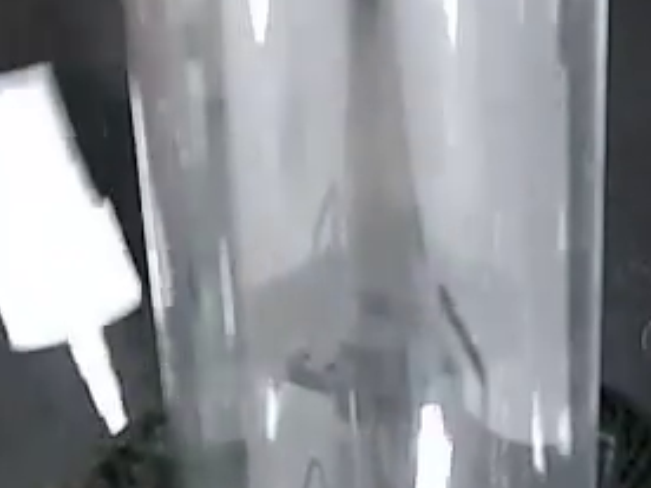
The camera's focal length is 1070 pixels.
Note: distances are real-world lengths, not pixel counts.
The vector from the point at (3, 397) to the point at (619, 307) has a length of 11.7cm.
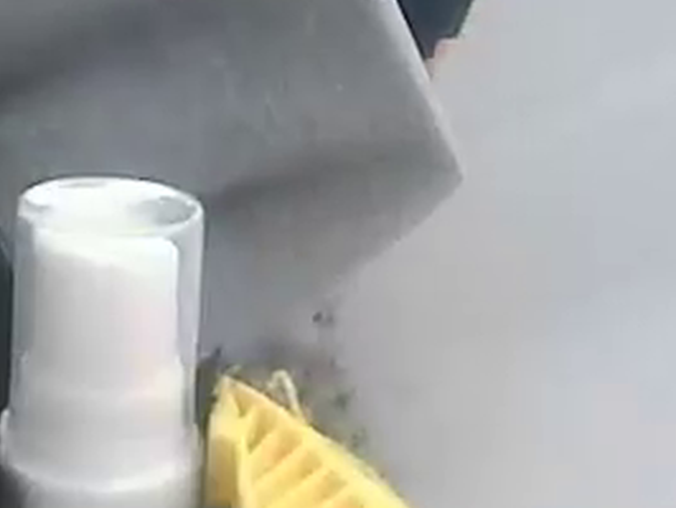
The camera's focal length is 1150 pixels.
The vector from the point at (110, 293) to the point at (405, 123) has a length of 58.0cm.
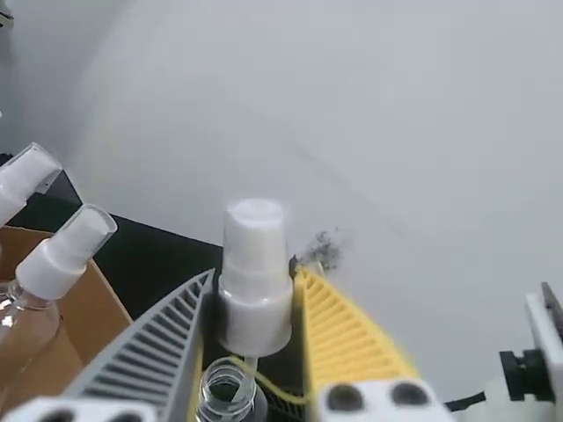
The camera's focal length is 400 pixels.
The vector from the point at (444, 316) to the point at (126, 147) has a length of 82.3cm.
